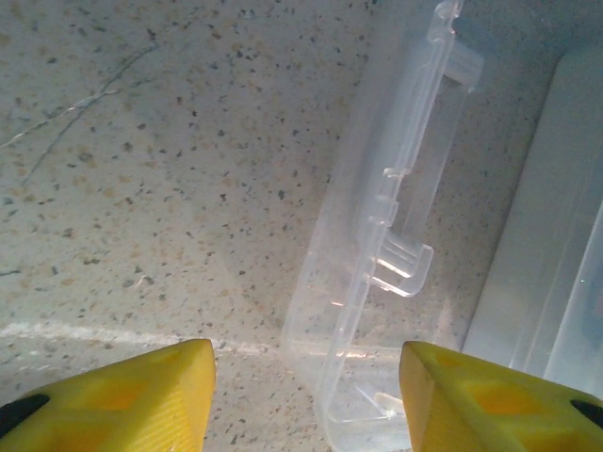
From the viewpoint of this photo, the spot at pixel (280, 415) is 194 millimeters away.
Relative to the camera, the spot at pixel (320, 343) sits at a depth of 198 millimeters.
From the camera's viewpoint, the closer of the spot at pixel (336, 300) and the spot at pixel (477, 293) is the spot at pixel (336, 300).
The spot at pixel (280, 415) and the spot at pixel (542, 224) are 208 millimeters apart.
